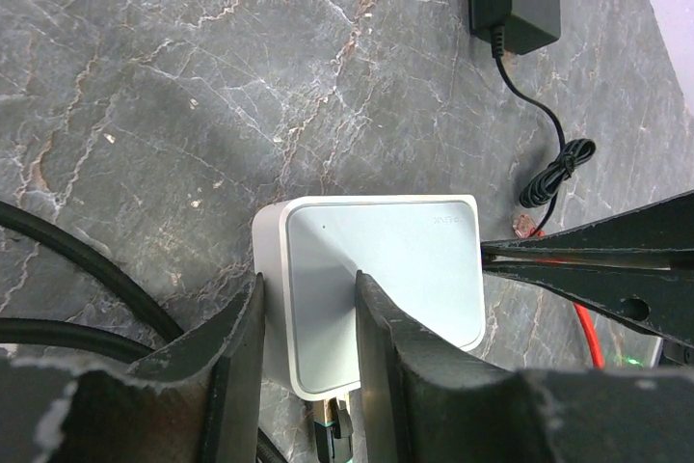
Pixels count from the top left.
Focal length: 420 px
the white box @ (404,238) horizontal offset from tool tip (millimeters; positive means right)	35
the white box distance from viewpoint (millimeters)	163
